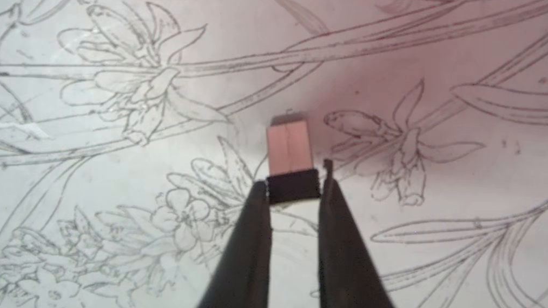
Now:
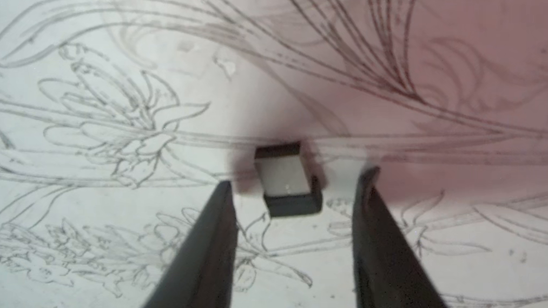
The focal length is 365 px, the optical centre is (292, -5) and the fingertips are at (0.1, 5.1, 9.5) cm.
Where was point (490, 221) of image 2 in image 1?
[474, 107]
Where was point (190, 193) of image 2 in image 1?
[198, 138]
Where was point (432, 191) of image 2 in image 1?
[413, 82]
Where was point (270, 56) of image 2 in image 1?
out of view
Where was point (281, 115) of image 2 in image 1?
[268, 24]
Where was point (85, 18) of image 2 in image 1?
out of view
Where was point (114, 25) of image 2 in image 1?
out of view
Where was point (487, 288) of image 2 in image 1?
[498, 200]
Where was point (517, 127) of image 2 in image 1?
out of view
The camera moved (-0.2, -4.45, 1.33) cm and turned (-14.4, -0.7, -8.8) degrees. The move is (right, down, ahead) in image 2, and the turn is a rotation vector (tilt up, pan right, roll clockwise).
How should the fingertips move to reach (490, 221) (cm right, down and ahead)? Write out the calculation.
In image 1: (474, 107)
Lens distortion: small
Corrected for the turn = (474, 107) rotated by (14.4, 0.7, 8.8) degrees = (458, 38)
Parallax in y = 38 − 221 = -183 px
Pixels from centre = 38 − (-5) = 43 px
Depth = (focal length × move down − pixels from centre × move ahead) / parallax = (365 × (-4.45) − 43 × 1.33) / (-183) = (-1624.25 − 57.19) / (-183) = -1681.44 / (-183) = 9.2 cm
Right of the camera ≈ 5.0 cm
Down from the camera ≈ 5.3 cm
Offset = (right, down, depth) − fingertips = (5.0, 5.3, 9.2) − (0.1, 5.1, 9.5) = (4.9, 0.2, -0.3) cm
Between the fingers? maybe
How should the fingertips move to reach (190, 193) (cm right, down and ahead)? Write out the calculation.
In image 1: (198, 138)
Lens distortion: small
Corrected for the turn = (198, 138) rotated by (14.4, 0.7, 8.8) degrees = (195, 25)
Parallax in y = 25 − 193 = -168 px
Pixels from centre = 25 − (-5) = 30 px
Depth = (focal length × move down − pixels from centre × move ahead) / parallax = (365 × (-4.45) − 30 × 1.33) / (-168) = (-1624.25 − 39.9) / (-168) = -1664.15 / (-168) = 9.9 cm
Right of the camera ≈ -2.7 cm
Down from the camera ≈ 5.0 cm
Offset = (right, down, depth) − fingertips = (-2.7, 5.0, 9.9) − (0.1, 5.1, 9.5) = (-2.8, -0.1, 0.4) cm
Between the fingers? maybe
